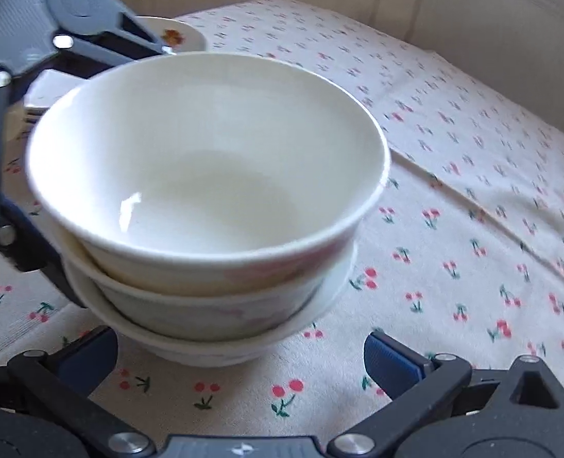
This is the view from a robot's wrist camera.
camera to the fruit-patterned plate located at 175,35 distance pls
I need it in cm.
30.2
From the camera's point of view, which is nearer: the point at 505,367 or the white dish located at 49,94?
point at 505,367
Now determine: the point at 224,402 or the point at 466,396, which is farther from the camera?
point at 224,402
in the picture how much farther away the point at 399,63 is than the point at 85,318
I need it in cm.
26.3
